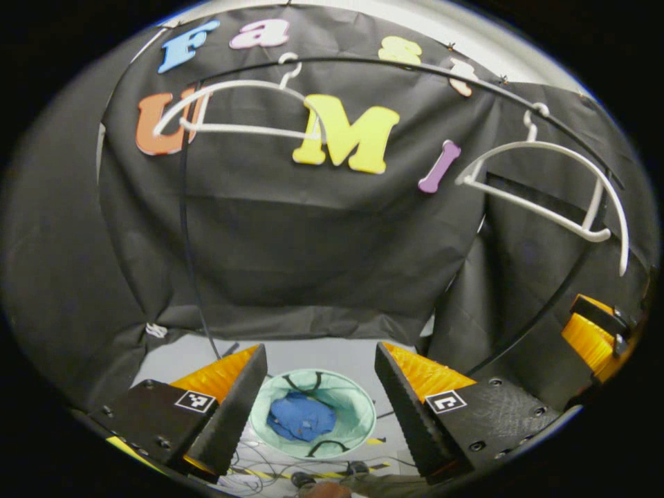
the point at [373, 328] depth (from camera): 1251 mm.
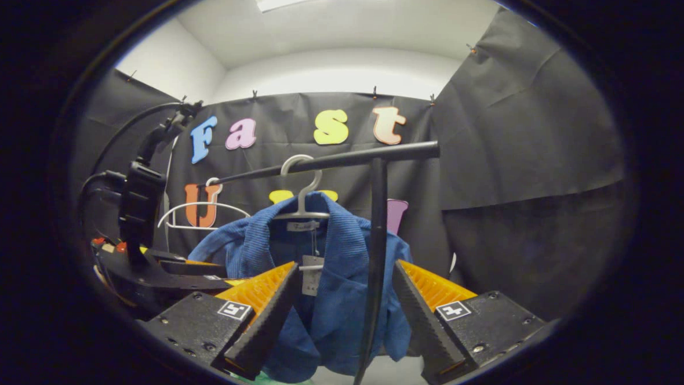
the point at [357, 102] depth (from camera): 1008 mm.
